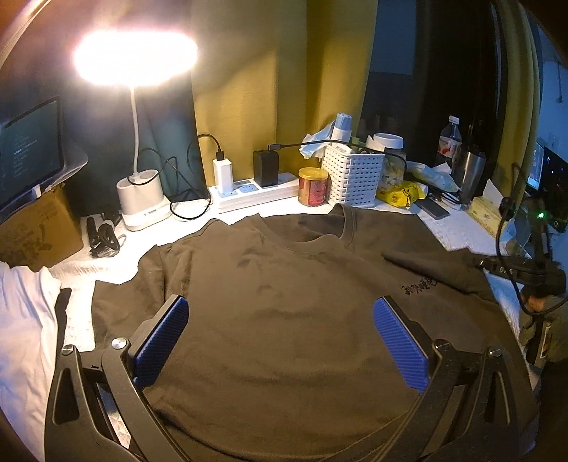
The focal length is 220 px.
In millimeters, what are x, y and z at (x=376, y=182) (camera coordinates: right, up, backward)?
(186, 105, -392)

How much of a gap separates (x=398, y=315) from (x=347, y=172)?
319 millimetres

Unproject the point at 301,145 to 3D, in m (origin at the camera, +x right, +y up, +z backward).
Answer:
(0.040, 0.183, -0.414)

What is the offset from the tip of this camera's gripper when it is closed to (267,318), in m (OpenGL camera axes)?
(-0.015, -0.053, -0.091)

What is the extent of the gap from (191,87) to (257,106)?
12.6 centimetres

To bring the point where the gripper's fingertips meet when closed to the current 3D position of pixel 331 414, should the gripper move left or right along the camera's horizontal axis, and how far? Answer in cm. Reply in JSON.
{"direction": "right", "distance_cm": 4.4}

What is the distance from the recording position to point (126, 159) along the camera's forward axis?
322 millimetres

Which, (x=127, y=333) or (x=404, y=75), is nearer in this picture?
(x=127, y=333)

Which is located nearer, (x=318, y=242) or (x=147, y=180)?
(x=318, y=242)

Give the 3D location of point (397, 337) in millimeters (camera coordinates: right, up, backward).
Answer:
(50, -44, -78)

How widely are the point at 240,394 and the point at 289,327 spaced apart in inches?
3.43

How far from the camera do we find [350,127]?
0.359m

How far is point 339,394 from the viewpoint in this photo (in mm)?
154

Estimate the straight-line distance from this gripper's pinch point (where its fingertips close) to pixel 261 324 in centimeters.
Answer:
10.4

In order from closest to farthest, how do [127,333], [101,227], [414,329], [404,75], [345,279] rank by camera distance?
[414,329] < [127,333] < [345,279] < [101,227] < [404,75]

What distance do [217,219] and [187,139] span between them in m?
0.178

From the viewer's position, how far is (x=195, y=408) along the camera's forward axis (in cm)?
13.5

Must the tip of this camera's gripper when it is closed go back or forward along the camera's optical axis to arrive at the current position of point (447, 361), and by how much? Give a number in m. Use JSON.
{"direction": "back", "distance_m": 0.080}

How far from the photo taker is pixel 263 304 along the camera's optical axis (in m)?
0.236

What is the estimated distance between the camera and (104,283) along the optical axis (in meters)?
0.214

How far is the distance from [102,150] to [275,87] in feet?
1.118

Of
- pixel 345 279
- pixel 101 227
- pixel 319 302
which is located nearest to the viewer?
pixel 319 302

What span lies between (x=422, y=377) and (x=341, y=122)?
397 millimetres

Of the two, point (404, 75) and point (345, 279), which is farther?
point (404, 75)

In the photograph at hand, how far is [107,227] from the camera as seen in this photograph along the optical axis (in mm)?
301

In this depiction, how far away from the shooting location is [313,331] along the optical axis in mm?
211

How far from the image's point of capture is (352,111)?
36.0 cm
